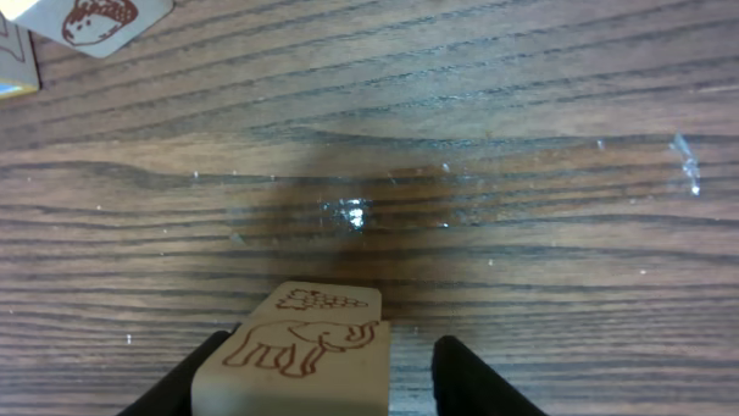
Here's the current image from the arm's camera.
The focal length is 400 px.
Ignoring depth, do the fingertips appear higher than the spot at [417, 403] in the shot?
yes
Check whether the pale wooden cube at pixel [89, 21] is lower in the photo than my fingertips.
no
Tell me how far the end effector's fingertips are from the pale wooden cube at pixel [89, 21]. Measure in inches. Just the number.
4.3
